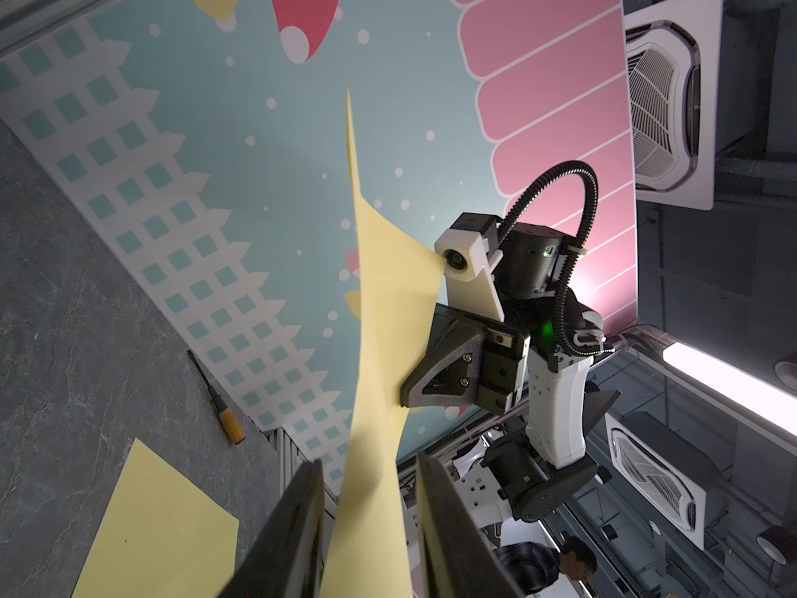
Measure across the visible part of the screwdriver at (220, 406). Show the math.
Real size ≈ 15.8 cm
Endpoints: (191, 351), (240, 442)
Apparent size = √((240 - 191)² + (442 - 351)²) = 103 px
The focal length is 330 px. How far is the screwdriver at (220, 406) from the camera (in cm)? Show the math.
Depth = focal length · real size / apparent size = 330 · 15.8 / 103 = 50.6 cm
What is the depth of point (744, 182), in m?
1.676
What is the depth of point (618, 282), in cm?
82.5
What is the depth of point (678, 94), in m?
1.579
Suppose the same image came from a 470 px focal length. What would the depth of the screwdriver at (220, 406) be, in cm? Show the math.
Depth = focal length · real size / apparent size = 470 · 15.8 / 103 = 72.1 cm
